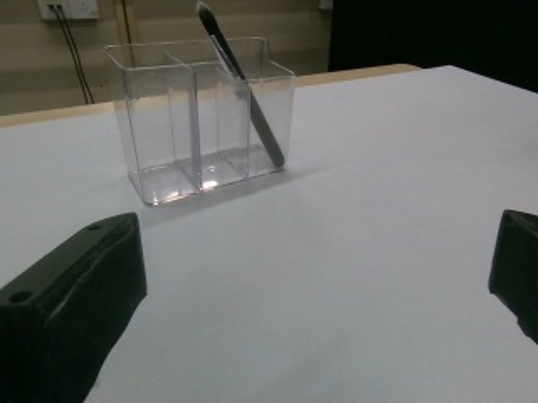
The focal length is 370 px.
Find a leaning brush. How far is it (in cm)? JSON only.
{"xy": [263, 125], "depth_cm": 28.7}
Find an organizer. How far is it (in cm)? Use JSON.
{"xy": [202, 118], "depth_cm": 25.4}
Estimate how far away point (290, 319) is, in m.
0.199
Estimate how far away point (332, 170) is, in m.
0.335
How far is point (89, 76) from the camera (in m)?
1.310
